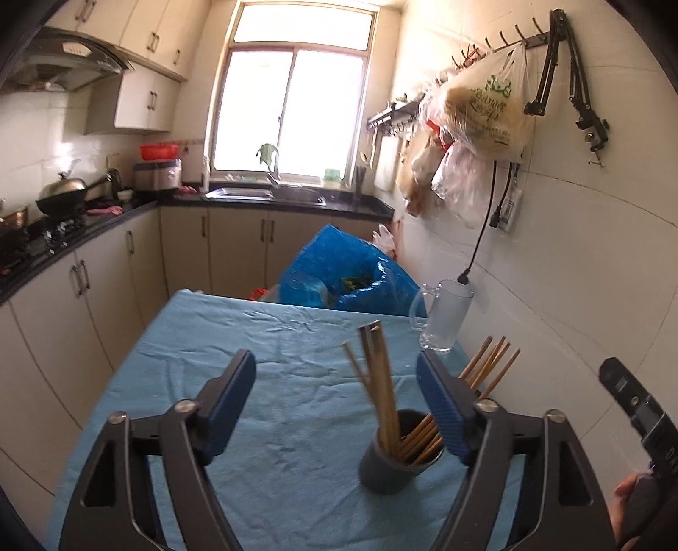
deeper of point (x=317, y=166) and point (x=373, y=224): Point (x=317, y=166).
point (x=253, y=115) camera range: 1.66 m.
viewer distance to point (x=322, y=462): 0.29 m.
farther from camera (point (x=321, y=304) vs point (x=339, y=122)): Point (x=339, y=122).
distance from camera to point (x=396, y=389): 0.43 m.
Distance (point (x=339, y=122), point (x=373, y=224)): 0.95 m.
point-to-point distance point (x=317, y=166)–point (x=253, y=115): 0.68 m.
